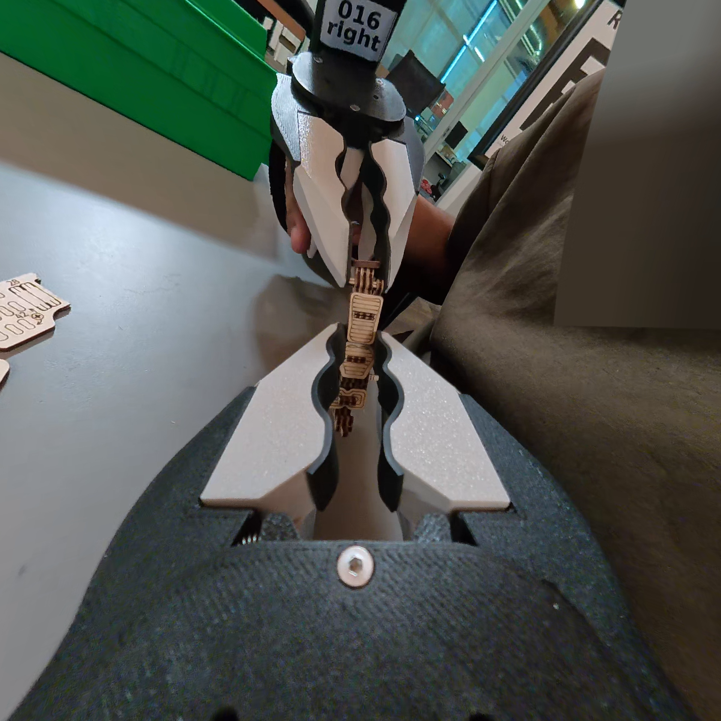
Looking at this photo, what's the depth of the spot at (233, 282) (millimeters)?

228mm.

Tell me the distance between the spot at (5, 113) and the spot at (421, 24). Report lengths in millimeters.

5818mm.

Let me know whether the spot at (466, 93) is farther from the camera than 6000mm.

No.

